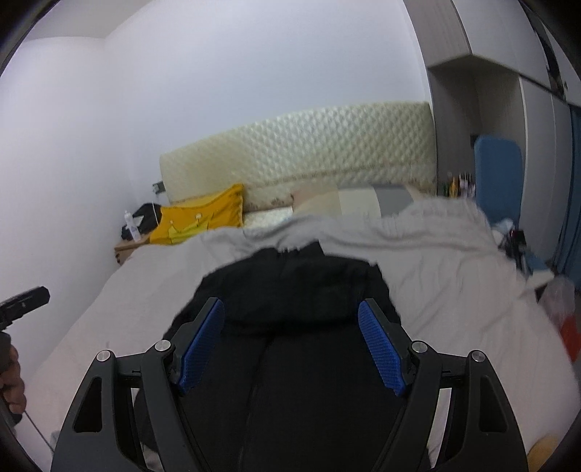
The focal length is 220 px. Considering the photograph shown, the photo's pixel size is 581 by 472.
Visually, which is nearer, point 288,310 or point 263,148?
point 288,310

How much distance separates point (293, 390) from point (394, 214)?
0.73 meters

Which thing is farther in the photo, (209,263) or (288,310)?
(209,263)

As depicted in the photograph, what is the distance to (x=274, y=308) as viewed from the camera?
437 millimetres

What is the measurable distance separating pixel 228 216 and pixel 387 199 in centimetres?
77.4

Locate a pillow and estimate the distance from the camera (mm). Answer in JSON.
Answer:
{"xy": [349, 200], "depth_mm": 923}

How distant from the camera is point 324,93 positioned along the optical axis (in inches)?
39.78

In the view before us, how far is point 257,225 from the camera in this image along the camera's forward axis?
44.24 inches

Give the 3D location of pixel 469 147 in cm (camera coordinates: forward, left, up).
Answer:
(93.0, -109.7, 56.2)

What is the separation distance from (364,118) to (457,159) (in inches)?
25.21

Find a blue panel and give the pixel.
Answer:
[498,174]

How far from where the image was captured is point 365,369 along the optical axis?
1.020 ft

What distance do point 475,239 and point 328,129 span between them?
862mm

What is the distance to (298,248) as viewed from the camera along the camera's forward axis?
78.0 centimetres

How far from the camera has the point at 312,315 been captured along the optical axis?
41.2 cm

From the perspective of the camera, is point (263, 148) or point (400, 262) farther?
point (263, 148)

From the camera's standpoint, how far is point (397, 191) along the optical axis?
35.50 inches

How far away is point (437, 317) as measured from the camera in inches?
16.13

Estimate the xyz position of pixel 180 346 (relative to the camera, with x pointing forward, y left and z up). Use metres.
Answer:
(0.072, 0.042, -0.041)
